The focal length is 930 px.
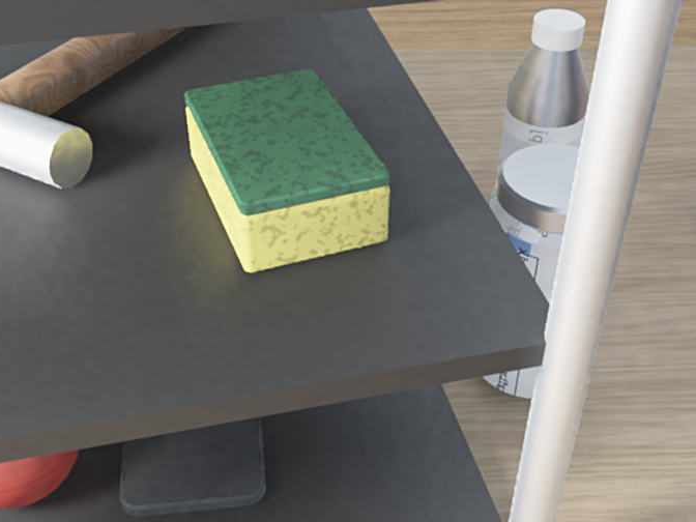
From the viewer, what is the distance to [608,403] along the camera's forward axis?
516mm

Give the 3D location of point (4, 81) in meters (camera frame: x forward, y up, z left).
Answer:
(0.426, 0.083, 0.158)

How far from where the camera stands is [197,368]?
320mm

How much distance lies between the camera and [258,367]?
0.321 meters

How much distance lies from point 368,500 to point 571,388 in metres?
0.153

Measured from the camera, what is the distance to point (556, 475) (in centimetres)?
36.7

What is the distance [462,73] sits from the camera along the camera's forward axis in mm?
815

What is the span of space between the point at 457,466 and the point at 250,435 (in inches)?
4.17

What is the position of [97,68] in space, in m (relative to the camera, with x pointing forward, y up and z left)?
(0.459, 0.095, 0.124)

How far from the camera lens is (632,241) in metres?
0.629

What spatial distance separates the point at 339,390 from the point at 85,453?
0.685ft

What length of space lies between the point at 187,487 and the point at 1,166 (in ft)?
0.570

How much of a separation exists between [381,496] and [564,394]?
0.486 ft

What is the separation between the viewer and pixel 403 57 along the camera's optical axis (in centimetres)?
83.7

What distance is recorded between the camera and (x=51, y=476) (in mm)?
427

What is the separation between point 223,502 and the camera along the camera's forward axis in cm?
44.3

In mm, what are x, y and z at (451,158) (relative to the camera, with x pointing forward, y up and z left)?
(423, 47, -47)
